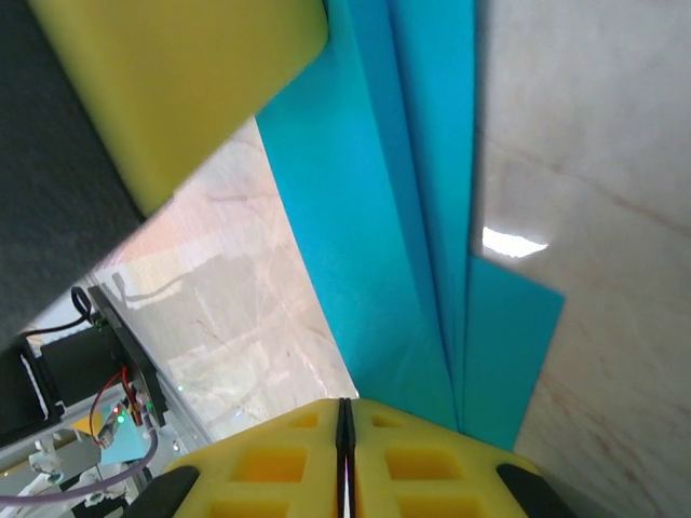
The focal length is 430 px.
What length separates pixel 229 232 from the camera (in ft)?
0.403

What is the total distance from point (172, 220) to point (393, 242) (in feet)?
0.398

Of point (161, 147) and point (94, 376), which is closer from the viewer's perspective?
point (161, 147)

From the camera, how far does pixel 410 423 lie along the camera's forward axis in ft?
0.249

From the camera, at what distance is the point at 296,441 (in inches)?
2.77

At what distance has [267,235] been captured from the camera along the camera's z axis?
105 millimetres

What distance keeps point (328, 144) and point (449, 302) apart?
0.032m

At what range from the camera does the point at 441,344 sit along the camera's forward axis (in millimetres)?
70

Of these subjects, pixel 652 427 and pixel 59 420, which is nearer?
pixel 652 427

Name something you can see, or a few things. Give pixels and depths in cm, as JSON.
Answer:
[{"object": "paper plane", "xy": [400, 216], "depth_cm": 6.5}]

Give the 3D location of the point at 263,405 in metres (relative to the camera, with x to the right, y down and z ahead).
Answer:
(-0.028, 0.052, 0.153)

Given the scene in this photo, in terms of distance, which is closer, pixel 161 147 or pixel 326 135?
pixel 161 147

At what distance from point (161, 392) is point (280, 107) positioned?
13.40 inches

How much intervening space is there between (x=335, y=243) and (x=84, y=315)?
1.389 ft

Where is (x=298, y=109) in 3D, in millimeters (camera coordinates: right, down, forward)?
(-7, -26, 73)

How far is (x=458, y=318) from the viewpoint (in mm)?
65

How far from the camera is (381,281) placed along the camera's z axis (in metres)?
0.074

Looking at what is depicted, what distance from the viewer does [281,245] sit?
0.101 m
